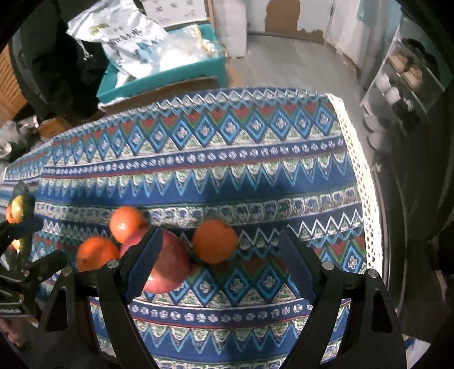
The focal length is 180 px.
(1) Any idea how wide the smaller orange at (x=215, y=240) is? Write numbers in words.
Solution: Four centimetres
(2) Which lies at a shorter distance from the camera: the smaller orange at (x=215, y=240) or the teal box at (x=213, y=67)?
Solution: The smaller orange
